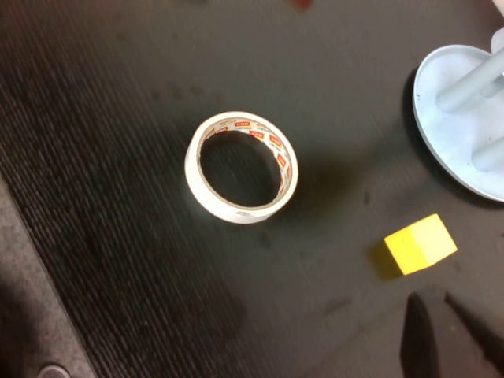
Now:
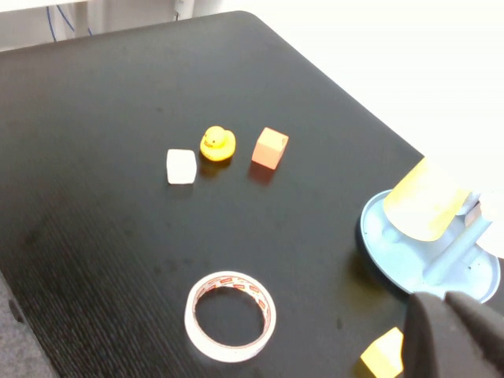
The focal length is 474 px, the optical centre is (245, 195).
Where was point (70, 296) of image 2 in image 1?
[39, 107]
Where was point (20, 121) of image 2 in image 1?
out of view
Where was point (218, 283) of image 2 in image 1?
[231, 126]
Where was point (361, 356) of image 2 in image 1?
[386, 239]
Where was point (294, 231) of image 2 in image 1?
[332, 77]
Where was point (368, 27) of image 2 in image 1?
out of view
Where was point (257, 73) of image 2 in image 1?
out of view
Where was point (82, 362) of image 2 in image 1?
[50, 194]
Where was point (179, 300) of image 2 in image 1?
[180, 137]
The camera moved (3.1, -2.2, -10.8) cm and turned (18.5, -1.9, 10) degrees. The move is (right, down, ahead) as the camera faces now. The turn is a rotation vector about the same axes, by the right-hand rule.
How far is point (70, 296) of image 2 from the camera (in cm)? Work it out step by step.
In image 1: (39, 107)
Lens distortion: small
Without the rotation = (39, 107) rotated by (-18.5, 1.9, -10) degrees = (58, 296)
Shift in x = 58 - 70 = -12 px
Pixels from centre = 58 - 245 = -187 px
Depth = (focal length * move right - pixels from centre * move ahead) / shift = (474 * 3.1 - (-187) * (-10.8)) / (-12) = (1469.4 - 2019.6) / (-12) = -550.2 / (-12) = 45.9 cm
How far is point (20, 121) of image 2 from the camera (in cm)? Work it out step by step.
In image 1: out of view, so can't triangulate
Depth ≈ 58.5 cm
